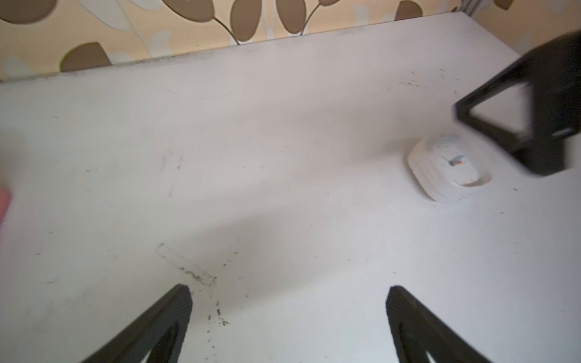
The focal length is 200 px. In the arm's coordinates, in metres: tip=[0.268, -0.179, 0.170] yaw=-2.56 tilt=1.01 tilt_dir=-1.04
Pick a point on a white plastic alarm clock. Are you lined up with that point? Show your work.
White plastic alarm clock: at (448, 170)
Spot straight below the gripper: (277, 304)
Error right in the image ≈ 0.229 m
Error up in the image ≈ 0.148 m
Image right, in the arm's axes = (cos(yaw), sin(yaw)) = (cos(-2.56), sin(-2.56)) = (-0.836, -0.549)
Image up, in the arm's axes = (-sin(yaw), cos(yaw)) = (0.549, -0.836)
Move = error right × image right + error up × image up = 0.229 × (-0.836, -0.549) + 0.148 × (0.549, -0.836) = (-0.110, -0.249) m
Target = tip + move = (0.268, -0.179) + (-0.110, -0.249) = (0.158, -0.428) m
Length of the move = √((-0.110)² + (-0.249)²) = 0.272 m
Lined up (within 0.02 m)? 0.272 ≥ 0.02, so no
